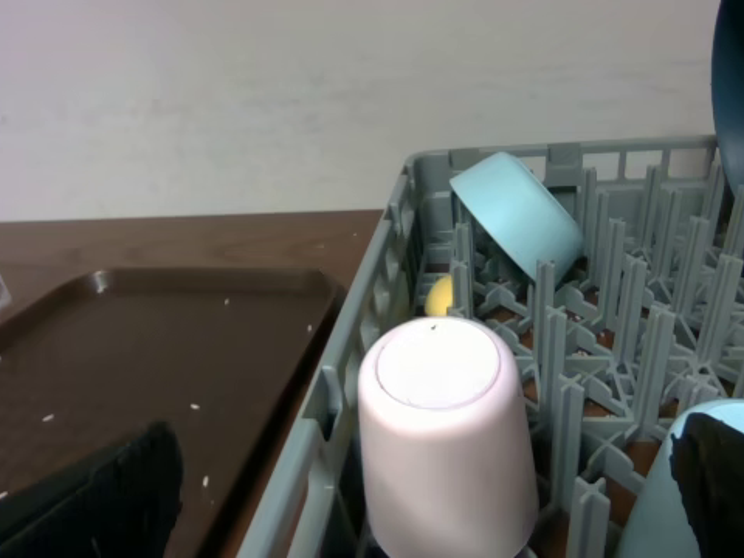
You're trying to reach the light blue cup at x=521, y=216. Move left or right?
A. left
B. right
B. right
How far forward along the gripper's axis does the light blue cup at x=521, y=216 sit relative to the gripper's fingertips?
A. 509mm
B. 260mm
B. 260mm
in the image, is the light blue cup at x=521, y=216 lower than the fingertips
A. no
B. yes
A. no
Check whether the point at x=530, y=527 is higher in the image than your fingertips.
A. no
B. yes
A. no
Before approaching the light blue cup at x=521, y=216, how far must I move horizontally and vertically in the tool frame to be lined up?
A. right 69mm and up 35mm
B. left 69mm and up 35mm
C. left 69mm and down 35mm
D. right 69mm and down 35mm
D. right 69mm and down 35mm
